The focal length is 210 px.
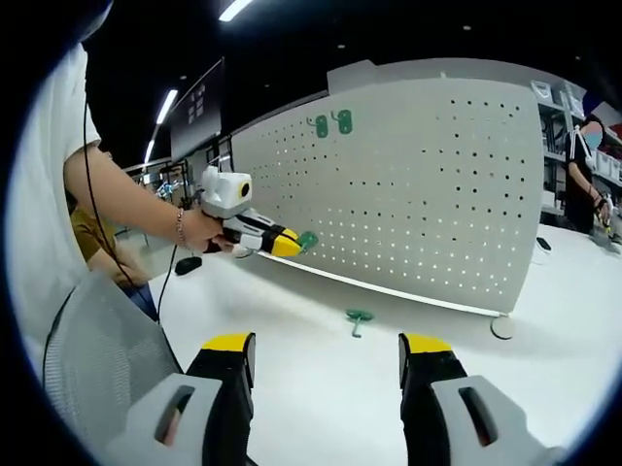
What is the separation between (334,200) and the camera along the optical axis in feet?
1.25

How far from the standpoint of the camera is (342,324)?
310mm

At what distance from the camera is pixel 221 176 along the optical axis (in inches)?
11.04

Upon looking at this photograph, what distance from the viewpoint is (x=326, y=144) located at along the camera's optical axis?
0.35 metres

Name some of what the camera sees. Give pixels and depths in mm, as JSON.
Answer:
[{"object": "spare hook", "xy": [359, 317], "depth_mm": 310}]

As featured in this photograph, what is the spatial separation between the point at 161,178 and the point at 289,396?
239.97 inches

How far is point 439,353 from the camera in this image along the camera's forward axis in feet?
0.23

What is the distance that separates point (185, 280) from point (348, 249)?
0.46 metres

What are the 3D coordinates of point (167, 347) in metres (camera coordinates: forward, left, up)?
(0.263, 0.291, -0.205)

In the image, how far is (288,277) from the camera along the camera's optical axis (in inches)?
18.62

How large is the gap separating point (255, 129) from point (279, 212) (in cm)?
22.8

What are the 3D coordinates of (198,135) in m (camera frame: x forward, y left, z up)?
(0.686, 0.533, 0.444)

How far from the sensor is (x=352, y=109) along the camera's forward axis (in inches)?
11.61

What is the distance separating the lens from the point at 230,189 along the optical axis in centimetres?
27.7

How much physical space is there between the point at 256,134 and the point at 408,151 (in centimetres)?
37.7

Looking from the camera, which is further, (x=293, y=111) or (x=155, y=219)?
(x=293, y=111)

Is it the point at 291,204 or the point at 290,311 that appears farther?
the point at 291,204
